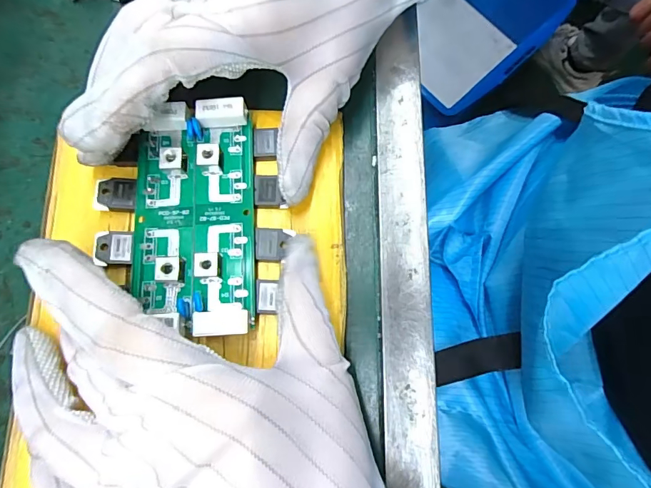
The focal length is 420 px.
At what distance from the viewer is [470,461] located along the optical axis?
1.145ft

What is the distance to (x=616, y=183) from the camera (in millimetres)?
184

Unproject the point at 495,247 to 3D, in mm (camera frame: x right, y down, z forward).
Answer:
(135, 3, 335)

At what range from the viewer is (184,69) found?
171 mm

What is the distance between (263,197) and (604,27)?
3.406 ft

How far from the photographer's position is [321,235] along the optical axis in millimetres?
202

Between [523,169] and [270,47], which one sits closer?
[270,47]

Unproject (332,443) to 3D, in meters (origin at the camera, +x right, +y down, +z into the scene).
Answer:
(0.003, 0.067, 0.141)

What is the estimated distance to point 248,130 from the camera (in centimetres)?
20.4

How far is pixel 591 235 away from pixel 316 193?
13.0cm

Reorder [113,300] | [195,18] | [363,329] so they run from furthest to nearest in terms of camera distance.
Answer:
[363,329]
[195,18]
[113,300]

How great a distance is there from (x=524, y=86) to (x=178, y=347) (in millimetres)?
1219

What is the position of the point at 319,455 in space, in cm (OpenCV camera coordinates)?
(-0.2, 6.9, 13.8)

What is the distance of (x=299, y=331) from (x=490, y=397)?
24.1 centimetres

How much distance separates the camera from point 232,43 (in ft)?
0.57

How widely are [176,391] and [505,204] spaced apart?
0.969 ft

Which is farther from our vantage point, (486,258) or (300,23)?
(486,258)

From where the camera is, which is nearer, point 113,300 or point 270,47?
point 113,300

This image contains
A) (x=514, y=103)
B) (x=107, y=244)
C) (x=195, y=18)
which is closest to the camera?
(x=195, y=18)

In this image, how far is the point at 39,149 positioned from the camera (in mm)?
222

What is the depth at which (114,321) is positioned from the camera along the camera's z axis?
140 millimetres

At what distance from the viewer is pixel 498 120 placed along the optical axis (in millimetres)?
423

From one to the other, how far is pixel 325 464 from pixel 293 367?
3.5 centimetres
